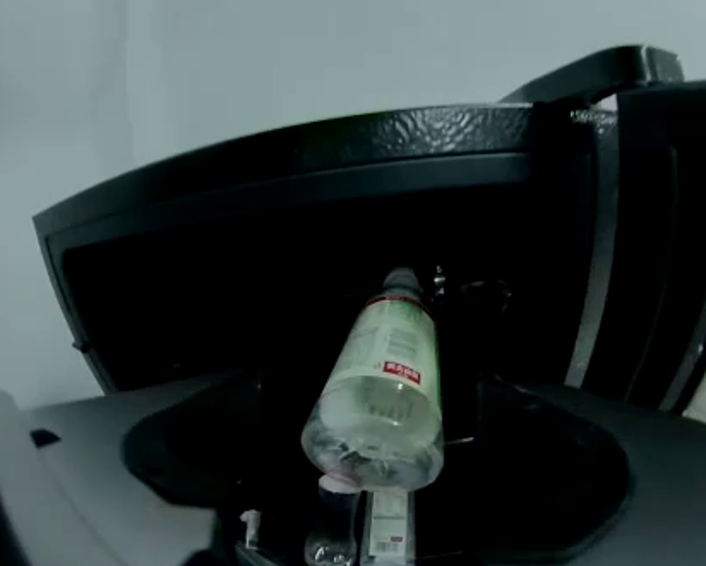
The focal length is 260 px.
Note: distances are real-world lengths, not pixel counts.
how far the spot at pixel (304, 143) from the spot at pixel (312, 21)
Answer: 0.450 meters
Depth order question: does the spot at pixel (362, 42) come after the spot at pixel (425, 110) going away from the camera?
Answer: yes
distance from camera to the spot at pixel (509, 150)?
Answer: 0.088 meters
